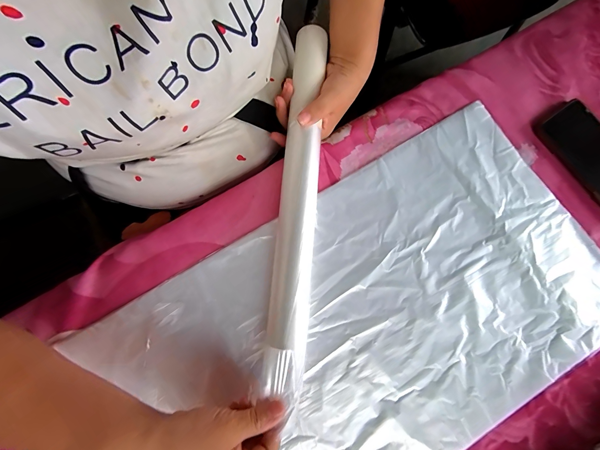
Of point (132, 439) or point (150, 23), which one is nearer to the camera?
point (150, 23)

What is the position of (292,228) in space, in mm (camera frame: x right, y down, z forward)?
(-7, 4, 288)

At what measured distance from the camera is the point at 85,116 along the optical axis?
18.6 centimetres

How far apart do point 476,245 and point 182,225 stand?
1.141ft

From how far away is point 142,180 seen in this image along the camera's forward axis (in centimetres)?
31.5

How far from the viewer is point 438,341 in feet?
0.973

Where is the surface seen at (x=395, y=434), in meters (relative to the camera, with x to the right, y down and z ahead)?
(0.098, 0.214, 0.279)

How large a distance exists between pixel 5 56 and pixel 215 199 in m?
0.194

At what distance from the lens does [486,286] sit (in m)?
0.312

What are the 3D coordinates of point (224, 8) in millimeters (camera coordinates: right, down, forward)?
(-52, -150, 188)

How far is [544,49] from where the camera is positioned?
0.381 m

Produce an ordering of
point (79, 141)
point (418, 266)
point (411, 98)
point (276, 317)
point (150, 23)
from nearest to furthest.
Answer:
point (150, 23) → point (79, 141) → point (276, 317) → point (418, 266) → point (411, 98)

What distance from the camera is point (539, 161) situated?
349 mm

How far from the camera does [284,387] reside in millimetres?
256

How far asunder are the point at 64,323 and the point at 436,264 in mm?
412

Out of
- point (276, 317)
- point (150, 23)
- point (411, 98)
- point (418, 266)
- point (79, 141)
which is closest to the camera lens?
point (150, 23)

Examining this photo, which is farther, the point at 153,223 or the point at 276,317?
the point at 153,223

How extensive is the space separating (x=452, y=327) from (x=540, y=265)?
129 mm

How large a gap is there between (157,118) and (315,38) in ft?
0.699

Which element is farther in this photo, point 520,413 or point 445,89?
point 445,89

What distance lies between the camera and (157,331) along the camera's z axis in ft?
0.950

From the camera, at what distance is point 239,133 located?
0.320 m

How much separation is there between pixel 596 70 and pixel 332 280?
1.526 ft
